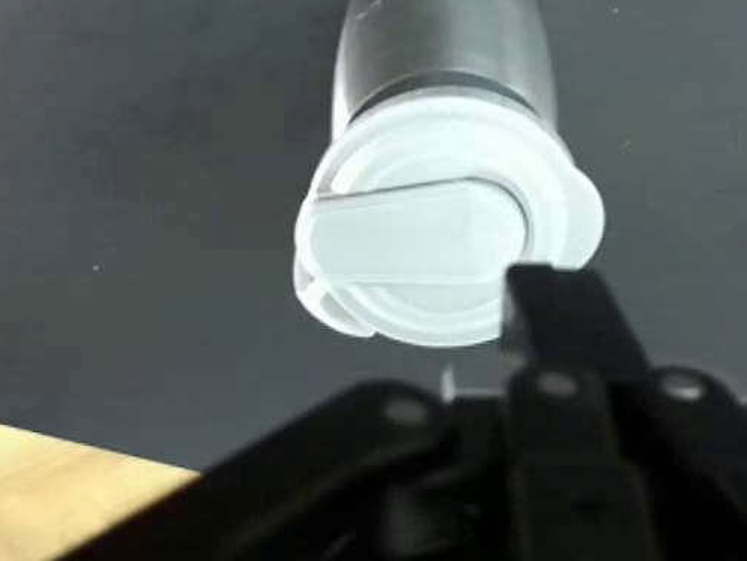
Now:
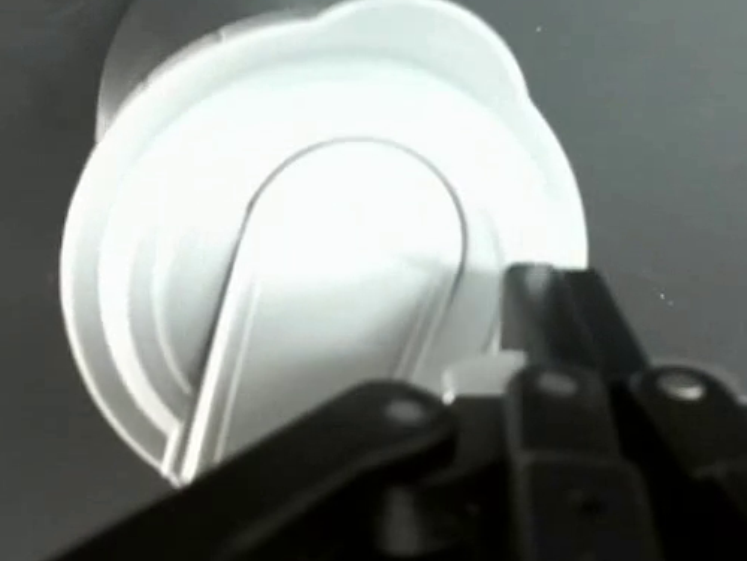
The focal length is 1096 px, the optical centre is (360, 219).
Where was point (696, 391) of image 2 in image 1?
on the gripper
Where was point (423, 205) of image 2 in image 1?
[520, 182]
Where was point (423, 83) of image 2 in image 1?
[524, 119]
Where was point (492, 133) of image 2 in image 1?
[559, 148]
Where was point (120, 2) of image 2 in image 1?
out of view
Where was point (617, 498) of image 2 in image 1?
on the gripper
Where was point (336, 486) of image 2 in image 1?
on the gripper
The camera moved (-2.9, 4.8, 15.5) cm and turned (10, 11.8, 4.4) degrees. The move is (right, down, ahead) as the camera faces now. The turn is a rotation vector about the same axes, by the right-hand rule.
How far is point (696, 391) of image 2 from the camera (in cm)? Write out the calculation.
Same point in image 1: it moves with the camera, so can't triangulate
Estimated depth ≈ 12.7 cm
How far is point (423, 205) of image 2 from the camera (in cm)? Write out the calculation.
Same point in image 1: (520, 182)
Lens distortion: small
With the camera's turn undone = (520, 182) rotated by (-10, -11.8, -4.4) degrees = (297, 371)
Shift in y = 371 − 205 = 166 px
Pixels from centre = 371 − 219 = 152 px
Depth = (focal length × move down − pixels from centre × move ahead) / shift = (1096 × 4.8 − 152 × 15.5) / 166 = (5260.8 − 2356) / 166 = 2904.8 / 166 = 17.5 cm
